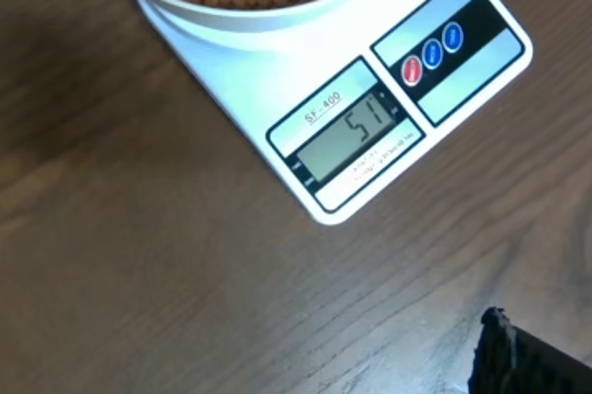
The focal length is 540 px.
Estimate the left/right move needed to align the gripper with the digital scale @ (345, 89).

0.063 m right

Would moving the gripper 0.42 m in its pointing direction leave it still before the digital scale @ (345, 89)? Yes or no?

no

